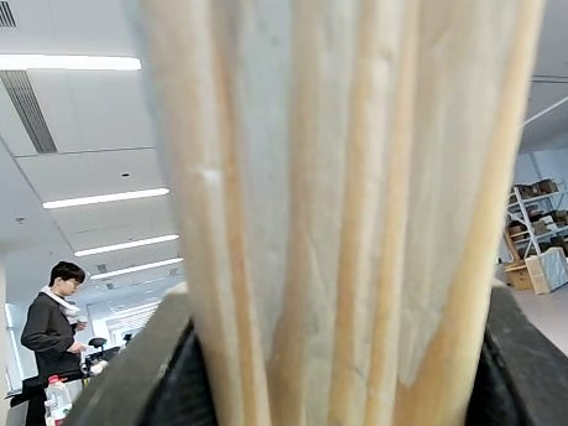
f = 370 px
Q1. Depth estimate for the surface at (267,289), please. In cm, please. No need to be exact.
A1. 6 cm

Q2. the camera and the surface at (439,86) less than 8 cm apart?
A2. yes

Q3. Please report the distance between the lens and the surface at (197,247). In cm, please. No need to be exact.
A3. 6 cm

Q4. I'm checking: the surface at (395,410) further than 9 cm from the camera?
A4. no

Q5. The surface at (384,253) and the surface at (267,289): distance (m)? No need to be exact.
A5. 0.02 m

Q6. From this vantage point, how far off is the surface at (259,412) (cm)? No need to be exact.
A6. 7 cm

